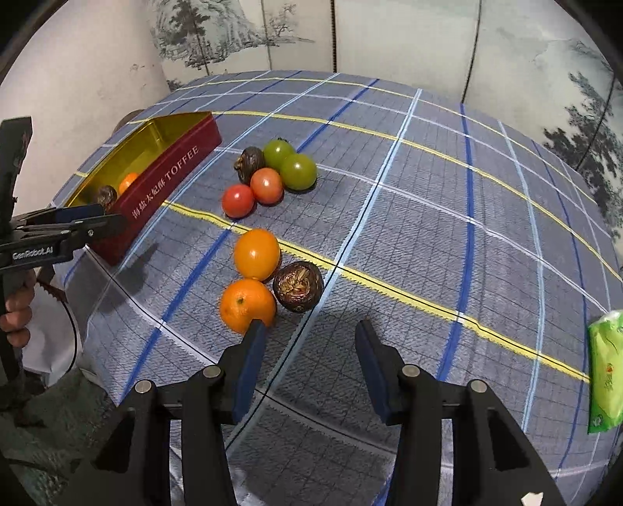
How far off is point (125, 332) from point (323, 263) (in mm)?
190

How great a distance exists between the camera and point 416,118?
0.31m

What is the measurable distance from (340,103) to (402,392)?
42.6 centimetres

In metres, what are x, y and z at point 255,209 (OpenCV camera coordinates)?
(-0.051, -0.052, 0.221)

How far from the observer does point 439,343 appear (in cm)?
14.6

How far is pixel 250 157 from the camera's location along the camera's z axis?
0.21m

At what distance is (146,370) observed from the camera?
0.15 m

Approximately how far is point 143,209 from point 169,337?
0.15m

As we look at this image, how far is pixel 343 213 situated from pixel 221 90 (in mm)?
524

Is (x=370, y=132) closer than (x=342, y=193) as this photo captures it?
No

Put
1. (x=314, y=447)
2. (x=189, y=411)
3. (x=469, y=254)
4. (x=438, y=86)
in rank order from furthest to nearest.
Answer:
(x=438, y=86), (x=469, y=254), (x=314, y=447), (x=189, y=411)

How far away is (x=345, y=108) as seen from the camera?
1.082 feet

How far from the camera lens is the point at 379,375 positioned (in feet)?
0.25

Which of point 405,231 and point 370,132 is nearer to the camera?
point 405,231

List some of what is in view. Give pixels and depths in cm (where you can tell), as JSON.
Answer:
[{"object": "blue-grey checked cloth", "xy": [428, 218], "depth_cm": 20.4}, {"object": "green packet", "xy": [608, 369]}, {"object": "brown fruit", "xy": [249, 163], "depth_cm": 21.4}]

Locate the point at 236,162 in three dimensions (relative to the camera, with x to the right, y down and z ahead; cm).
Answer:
(-7.4, -10.3, 22.0)

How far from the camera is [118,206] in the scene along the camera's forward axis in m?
0.18

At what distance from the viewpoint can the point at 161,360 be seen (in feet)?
0.49
